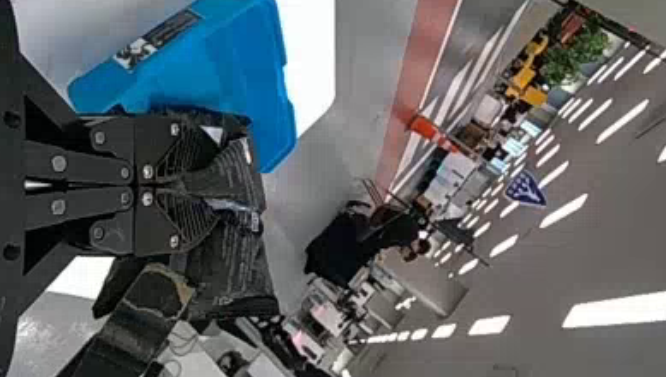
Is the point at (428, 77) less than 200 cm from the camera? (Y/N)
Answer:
N
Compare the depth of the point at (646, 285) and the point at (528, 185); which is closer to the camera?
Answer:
point at (646, 285)
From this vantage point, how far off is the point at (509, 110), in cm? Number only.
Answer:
956
